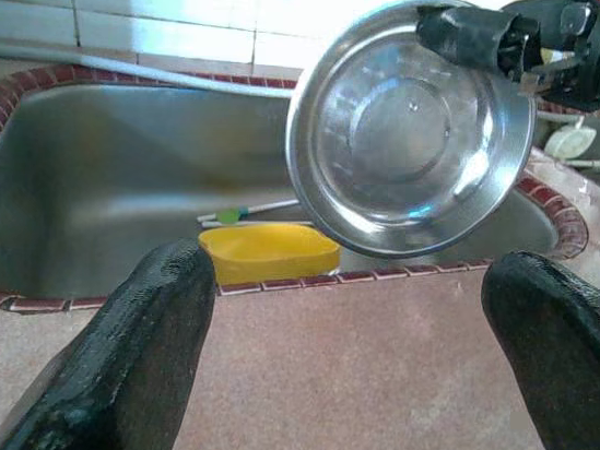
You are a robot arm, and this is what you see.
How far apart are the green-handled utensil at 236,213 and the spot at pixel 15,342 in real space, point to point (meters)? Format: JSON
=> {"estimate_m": 0.360}
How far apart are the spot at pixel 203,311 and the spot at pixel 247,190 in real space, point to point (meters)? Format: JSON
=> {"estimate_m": 0.438}
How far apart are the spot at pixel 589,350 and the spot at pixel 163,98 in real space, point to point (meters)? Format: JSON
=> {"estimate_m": 0.444}
